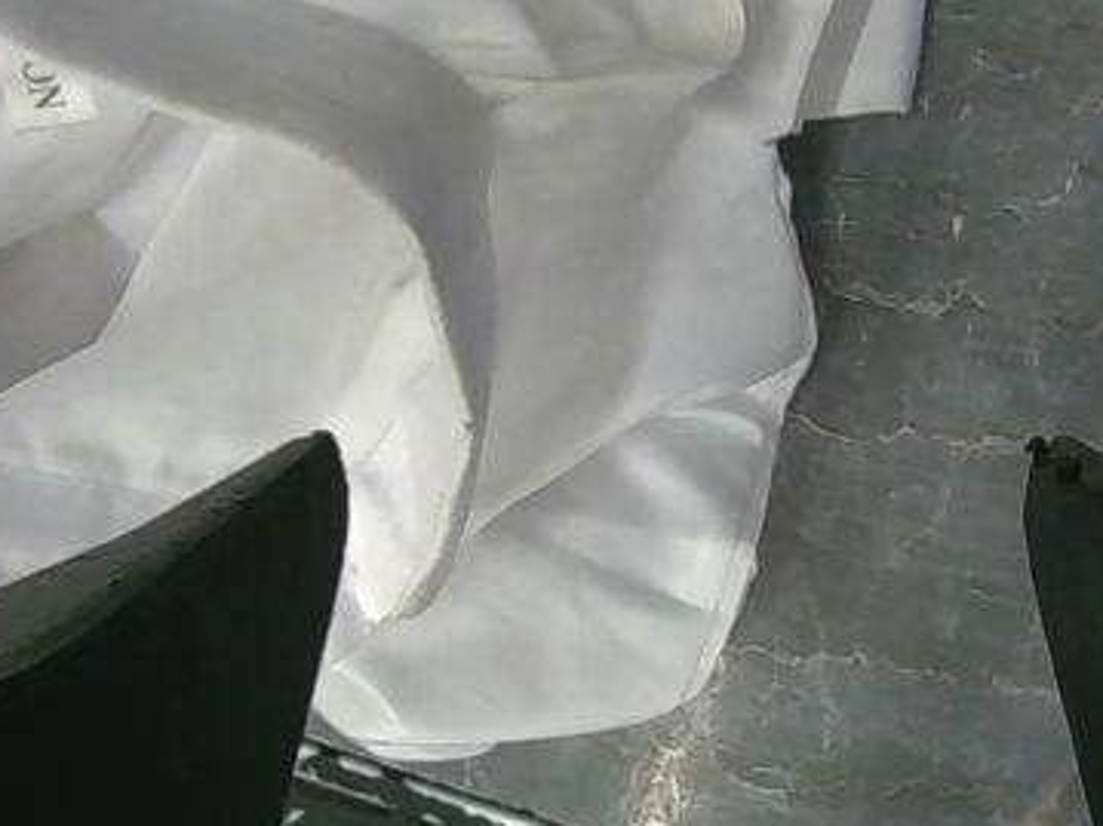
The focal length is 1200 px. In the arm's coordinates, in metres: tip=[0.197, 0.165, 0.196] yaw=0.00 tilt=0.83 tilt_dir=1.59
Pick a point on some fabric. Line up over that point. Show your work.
Fabric: at (324, 47)
Where the gripper would land: (696, 379)
Error right in the image ≈ -0.065 m
Error up in the image ≈ 0.066 m
Image right, in the arm's axes = (cos(yaw), sin(yaw)) = (cos(0.00), sin(0.00)) = (1.000, 0.000)
Image up, in the arm's axes = (-sin(yaw), cos(yaw)) = (0.000, 1.000)
Move = error right * image right + error up * image up = -0.065 * (1.000, 0.000) + 0.066 * (0.000, 1.000) = (-0.065, 0.066) m
Goal = tip + move = (0.197, 0.165) + (-0.065, 0.066) = (0.132, 0.231) m
Distance to move = sqrt((-0.065)^2 + 0.066^2) = 0.093 m
Lined up already (within 0.02 m)? 0.093 >= 0.02, so no
